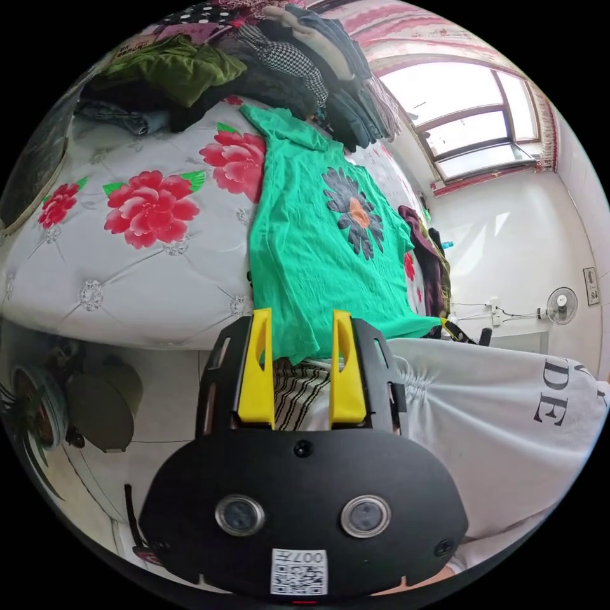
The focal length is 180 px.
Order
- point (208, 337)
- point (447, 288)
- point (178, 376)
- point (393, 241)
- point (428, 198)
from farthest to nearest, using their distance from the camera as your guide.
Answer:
point (428, 198) → point (447, 288) → point (178, 376) → point (393, 241) → point (208, 337)

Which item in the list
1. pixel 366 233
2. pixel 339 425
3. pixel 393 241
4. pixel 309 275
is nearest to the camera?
pixel 339 425

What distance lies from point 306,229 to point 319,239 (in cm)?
3.6

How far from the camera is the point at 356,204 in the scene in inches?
19.70

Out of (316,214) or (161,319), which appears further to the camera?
(316,214)

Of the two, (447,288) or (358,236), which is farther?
(447,288)

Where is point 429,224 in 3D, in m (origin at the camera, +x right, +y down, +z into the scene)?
(1.718, -1.192, 1.964)

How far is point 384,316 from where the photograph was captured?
1.625ft

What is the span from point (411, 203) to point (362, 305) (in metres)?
1.62

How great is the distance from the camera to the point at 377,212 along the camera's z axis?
0.60 meters

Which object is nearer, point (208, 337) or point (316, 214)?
point (208, 337)

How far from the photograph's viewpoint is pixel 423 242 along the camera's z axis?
3.008 feet

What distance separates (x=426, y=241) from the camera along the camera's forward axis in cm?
95.7

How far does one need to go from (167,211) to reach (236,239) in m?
0.11

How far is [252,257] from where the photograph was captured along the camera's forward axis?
0.812 feet

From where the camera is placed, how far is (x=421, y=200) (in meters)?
2.11

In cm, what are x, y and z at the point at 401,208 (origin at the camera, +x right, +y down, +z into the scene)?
(56.6, -60.5, 86.8)

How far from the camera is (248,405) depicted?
0.06 m

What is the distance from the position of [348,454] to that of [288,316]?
21.2cm

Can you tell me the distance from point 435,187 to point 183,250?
309.3 cm

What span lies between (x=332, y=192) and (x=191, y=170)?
1.169 ft

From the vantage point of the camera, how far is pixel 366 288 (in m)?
0.45

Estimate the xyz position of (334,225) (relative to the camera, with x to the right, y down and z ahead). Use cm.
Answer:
(6.8, -20.6, 40.4)
